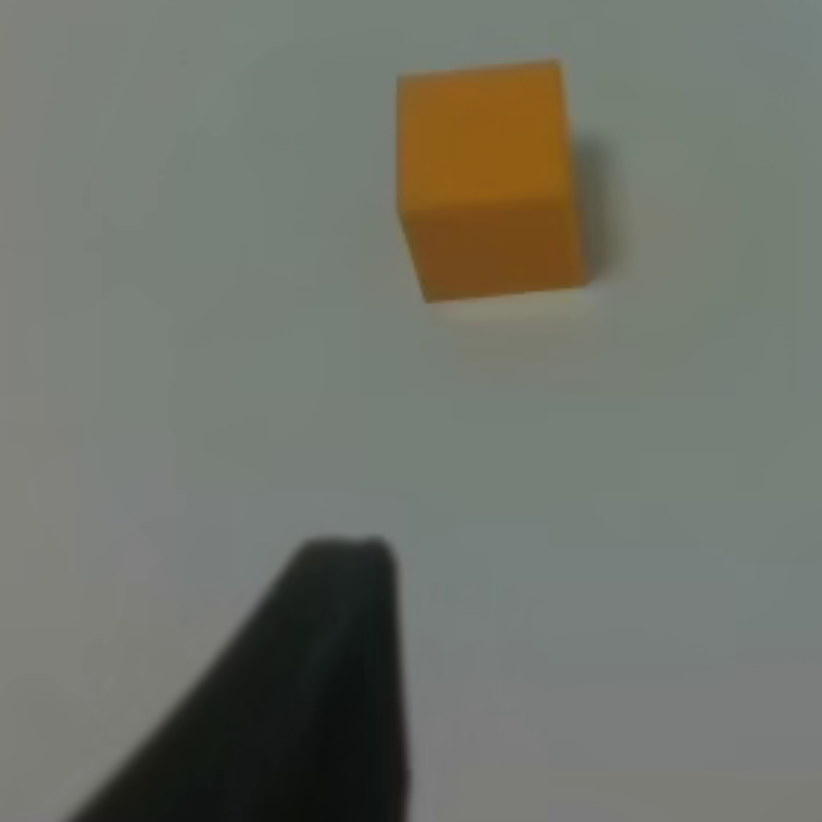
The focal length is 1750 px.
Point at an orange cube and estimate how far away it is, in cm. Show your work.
Location: (488, 182)
Edge pixels: (477, 67), (498, 296)
Size in pixels = √((498 − 477)² + (296 − 67)²) = 230 px
True size ≈ 5.4 cm
Depth = focal length × true size ÷ size in pixels = 1750 × 5.4 ÷ 230 = 41.1 cm
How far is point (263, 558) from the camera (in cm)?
38.2
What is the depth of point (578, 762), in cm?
34.7
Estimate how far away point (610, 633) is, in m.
0.363
